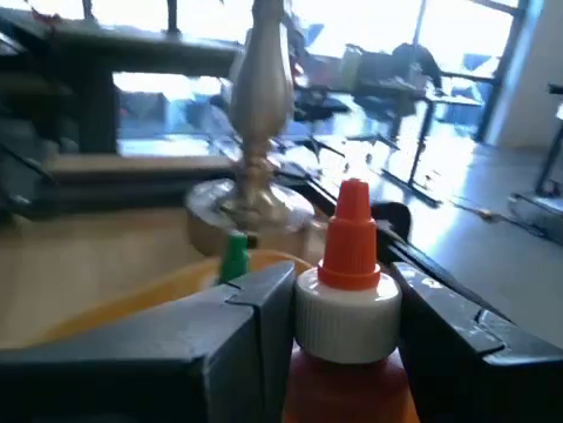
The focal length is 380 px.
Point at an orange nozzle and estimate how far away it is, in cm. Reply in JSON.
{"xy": [348, 268], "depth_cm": 9.1}
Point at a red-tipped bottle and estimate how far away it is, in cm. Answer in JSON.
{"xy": [346, 376], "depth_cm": 8.8}
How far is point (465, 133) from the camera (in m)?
3.96
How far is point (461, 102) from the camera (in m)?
3.66
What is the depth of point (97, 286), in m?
0.29
